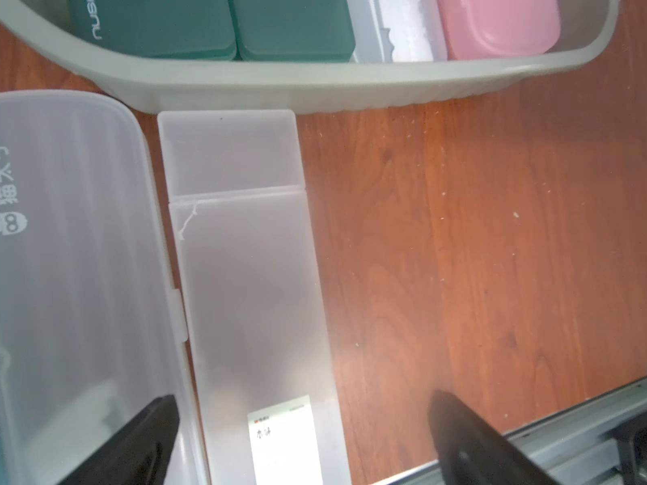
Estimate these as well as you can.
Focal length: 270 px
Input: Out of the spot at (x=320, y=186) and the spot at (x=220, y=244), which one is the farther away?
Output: The spot at (x=320, y=186)
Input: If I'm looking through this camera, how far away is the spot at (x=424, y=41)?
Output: About 19.2 centimetres
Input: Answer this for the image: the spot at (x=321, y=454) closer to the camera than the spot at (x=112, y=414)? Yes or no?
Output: No
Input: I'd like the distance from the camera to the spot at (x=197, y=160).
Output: About 14.3 centimetres
